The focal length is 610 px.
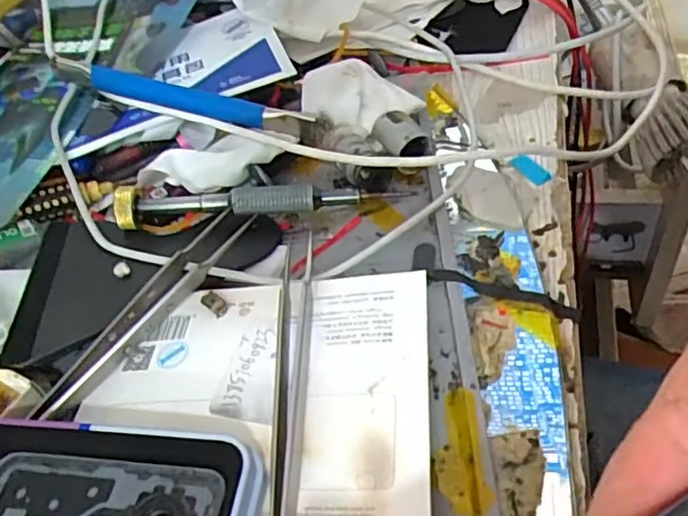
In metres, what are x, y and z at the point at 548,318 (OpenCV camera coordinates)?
(0.071, 0.021, 0.211)

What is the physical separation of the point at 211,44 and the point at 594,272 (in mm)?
361

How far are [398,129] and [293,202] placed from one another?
0.055 m

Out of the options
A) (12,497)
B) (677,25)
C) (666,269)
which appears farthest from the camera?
(677,25)

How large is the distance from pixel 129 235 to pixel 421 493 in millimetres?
165

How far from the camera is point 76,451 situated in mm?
182

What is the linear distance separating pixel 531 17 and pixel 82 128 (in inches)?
10.40

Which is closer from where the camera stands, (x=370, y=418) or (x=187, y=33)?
(x=370, y=418)

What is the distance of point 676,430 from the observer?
0.116m

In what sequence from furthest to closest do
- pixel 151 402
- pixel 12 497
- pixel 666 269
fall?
pixel 666 269
pixel 151 402
pixel 12 497

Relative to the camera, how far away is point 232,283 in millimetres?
237

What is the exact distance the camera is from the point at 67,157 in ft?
0.959

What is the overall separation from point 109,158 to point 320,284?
151 millimetres

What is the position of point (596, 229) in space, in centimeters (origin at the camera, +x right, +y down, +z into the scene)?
(19.7, -2.3, 47.7)

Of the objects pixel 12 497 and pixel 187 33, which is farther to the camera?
pixel 187 33

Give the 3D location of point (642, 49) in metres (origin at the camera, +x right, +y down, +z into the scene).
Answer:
(0.170, -0.119, 0.349)

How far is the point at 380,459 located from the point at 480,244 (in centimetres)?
9.9

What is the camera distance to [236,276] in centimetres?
23.9

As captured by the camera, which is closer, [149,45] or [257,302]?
[257,302]

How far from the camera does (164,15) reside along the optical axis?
33.3 centimetres

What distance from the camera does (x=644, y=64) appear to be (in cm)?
34.6

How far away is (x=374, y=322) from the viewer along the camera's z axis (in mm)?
208

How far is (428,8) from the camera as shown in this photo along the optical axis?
0.358 metres
